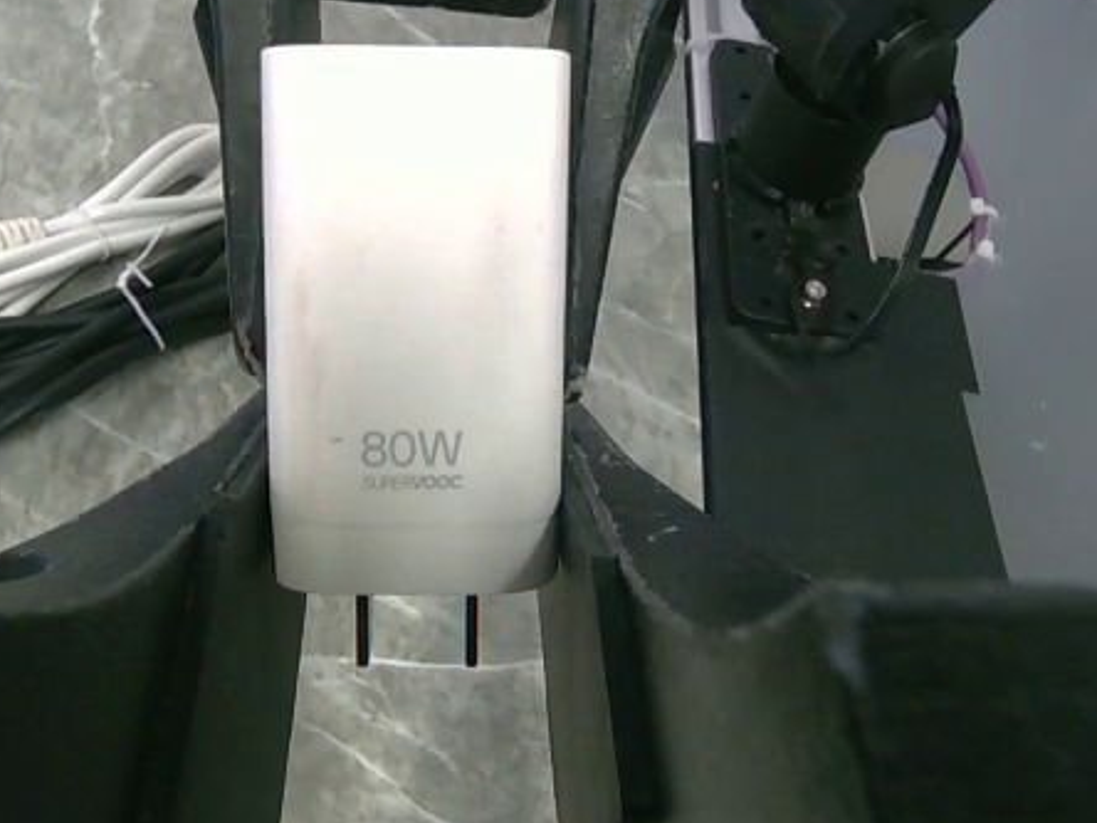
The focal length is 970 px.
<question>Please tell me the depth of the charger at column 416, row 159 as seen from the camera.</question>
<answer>About 9.3 cm</answer>
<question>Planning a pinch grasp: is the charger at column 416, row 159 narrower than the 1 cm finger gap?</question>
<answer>No</answer>
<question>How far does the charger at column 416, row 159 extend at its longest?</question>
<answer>About 5.5 cm</answer>
